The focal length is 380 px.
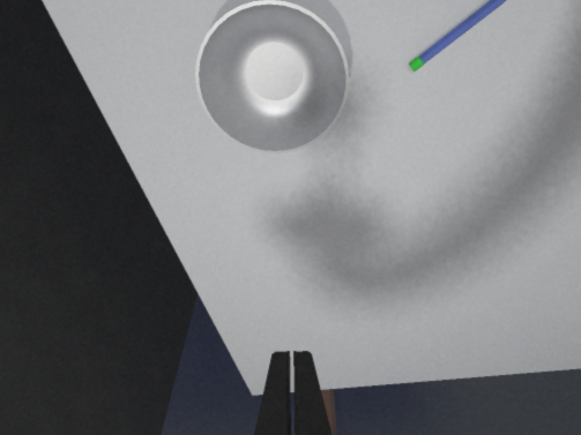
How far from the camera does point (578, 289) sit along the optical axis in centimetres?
58.0

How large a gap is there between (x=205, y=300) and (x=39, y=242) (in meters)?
0.253

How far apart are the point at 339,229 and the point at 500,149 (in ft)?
0.700

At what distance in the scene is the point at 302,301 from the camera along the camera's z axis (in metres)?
0.608

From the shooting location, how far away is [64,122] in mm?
632

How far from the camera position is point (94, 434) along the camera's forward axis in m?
0.603

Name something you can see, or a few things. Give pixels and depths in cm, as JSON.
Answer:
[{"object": "pencil", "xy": [459, 30], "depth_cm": 34.2}, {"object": "bowl", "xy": [272, 76], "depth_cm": 37.6}]

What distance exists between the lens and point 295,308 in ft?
2.031

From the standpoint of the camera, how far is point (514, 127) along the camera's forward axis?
412 mm

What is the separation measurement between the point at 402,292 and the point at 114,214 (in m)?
0.555

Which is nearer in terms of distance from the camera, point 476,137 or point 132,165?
point 476,137

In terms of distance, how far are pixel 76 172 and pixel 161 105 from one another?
0.338 metres

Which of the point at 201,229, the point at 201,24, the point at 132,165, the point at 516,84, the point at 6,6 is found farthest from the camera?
the point at 6,6

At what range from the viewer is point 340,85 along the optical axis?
1.157ft

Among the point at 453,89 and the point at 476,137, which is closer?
the point at 453,89

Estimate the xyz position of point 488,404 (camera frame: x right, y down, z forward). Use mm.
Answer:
(1236, 1172, 2359)

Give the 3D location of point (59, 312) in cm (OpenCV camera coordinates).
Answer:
(-34.6, 14.2, 56.6)

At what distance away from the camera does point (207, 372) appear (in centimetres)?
214.6
